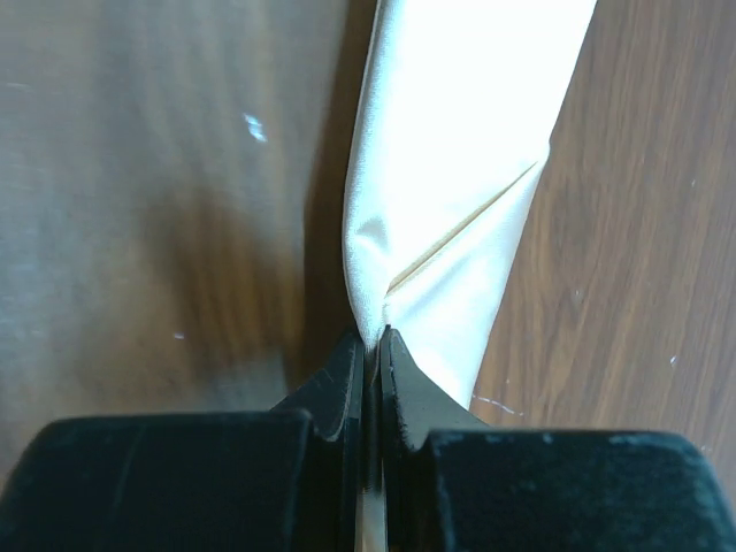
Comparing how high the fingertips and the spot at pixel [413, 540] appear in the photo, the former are higher.
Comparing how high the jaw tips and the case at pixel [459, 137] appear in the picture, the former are lower.
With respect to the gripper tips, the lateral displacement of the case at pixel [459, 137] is 31 mm to the right.
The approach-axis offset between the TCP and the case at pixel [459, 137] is 61 mm.
